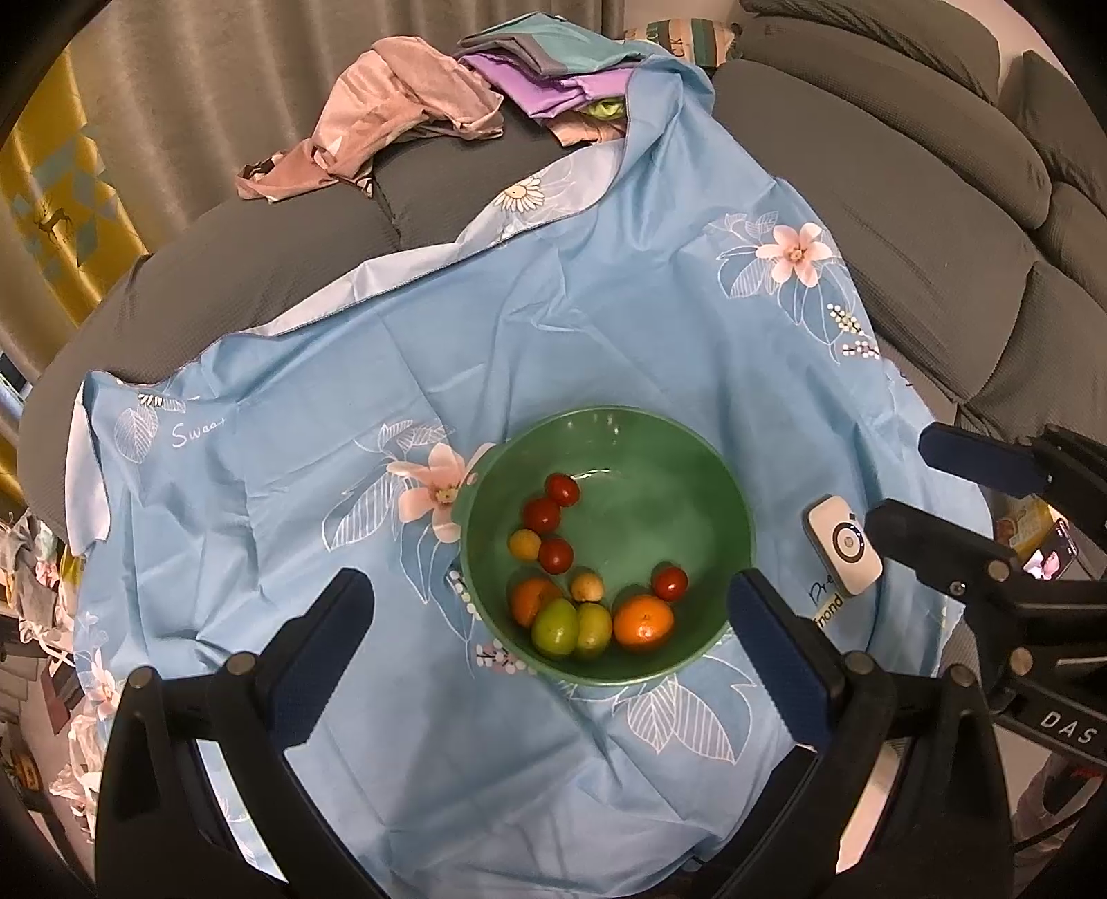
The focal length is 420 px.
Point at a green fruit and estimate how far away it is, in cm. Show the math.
Position in the image: (555, 628)
Edge pixels: (531, 627), (578, 627)
Size in the image = 578 - 531 = 47 px
Actual size: about 3.1 cm
Distance from the camera = focal length * actual size / size in the image = 420 * 3.1 / 47 = 27.7 cm
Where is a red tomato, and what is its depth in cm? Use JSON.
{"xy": [562, 488], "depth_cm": 35.7}
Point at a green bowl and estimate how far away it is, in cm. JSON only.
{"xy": [659, 494], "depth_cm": 36.1}
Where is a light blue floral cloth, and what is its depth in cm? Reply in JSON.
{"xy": [678, 285], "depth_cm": 52.9}
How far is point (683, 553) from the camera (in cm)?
33.9
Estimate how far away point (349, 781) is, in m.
0.25
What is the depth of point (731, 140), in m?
0.48
